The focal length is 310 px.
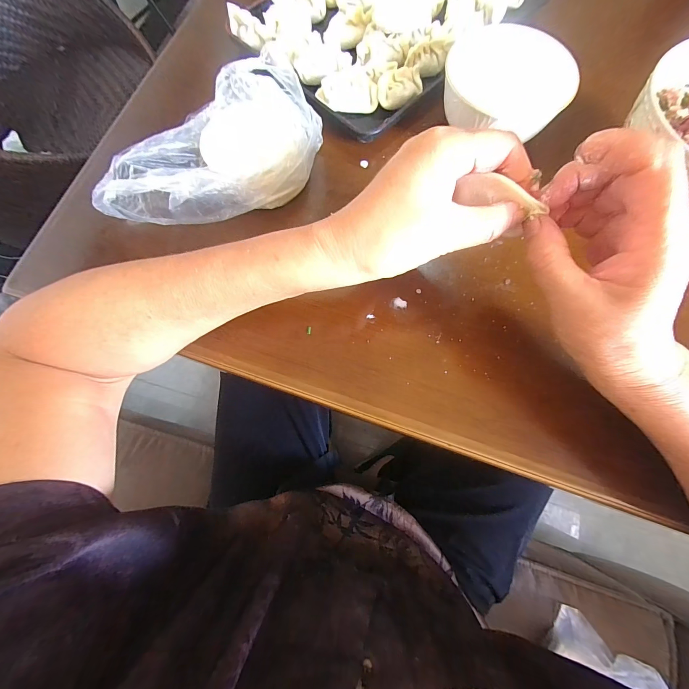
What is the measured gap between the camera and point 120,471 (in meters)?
0.52

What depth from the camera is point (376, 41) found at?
0.32 metres

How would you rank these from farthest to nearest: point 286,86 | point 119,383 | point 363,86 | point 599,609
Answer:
1. point 599,609
2. point 363,86
3. point 286,86
4. point 119,383

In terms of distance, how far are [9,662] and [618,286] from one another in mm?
326

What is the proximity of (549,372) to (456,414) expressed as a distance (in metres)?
0.09

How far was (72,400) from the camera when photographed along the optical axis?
0.655 ft

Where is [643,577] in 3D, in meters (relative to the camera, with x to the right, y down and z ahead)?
(0.591, 0.460, 0.606)

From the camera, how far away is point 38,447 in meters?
0.18

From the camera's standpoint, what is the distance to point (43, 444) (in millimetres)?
182

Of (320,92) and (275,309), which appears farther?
(320,92)

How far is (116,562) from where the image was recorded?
0.572ft

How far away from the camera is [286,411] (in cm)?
49.6

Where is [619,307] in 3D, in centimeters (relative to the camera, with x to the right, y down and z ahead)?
(14.4, -1.9, 16.1)

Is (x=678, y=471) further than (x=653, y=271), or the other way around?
(x=678, y=471)

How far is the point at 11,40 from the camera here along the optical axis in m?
0.74

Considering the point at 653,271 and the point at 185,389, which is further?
the point at 185,389

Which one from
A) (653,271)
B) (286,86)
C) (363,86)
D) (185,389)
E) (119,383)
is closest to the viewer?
(653,271)

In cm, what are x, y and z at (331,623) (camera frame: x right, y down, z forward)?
(-1.0, 20.8, 22.8)

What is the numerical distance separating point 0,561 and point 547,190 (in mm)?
332

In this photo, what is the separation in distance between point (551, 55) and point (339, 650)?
1.656ft

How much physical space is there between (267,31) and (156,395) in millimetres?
876

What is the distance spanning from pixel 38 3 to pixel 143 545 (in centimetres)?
125.2

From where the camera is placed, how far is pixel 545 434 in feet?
0.80
